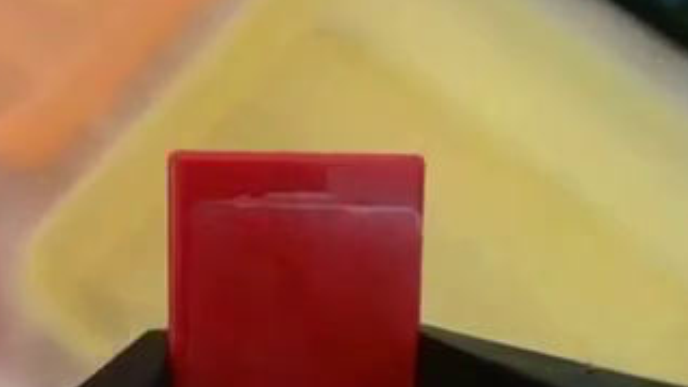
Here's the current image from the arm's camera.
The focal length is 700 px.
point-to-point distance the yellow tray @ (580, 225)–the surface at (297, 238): 24.0 centimeters
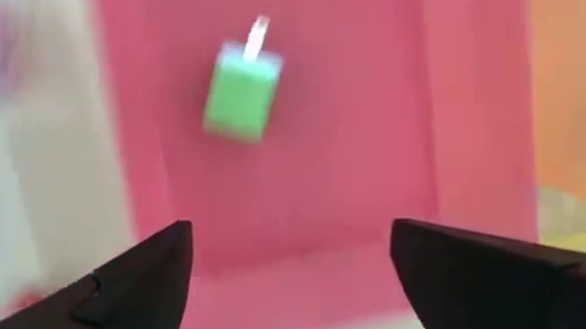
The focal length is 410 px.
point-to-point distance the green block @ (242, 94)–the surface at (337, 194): 9.2 centimeters
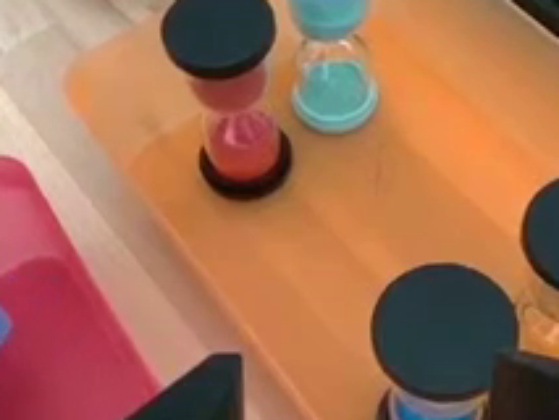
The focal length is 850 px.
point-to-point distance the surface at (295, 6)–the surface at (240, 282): 12.7 centimeters
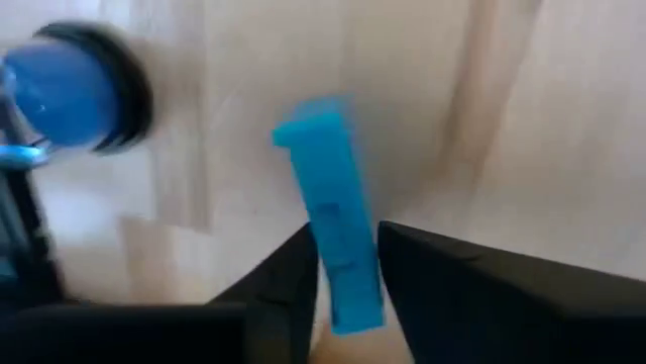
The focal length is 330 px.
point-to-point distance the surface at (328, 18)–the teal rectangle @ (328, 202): 5.1 centimeters
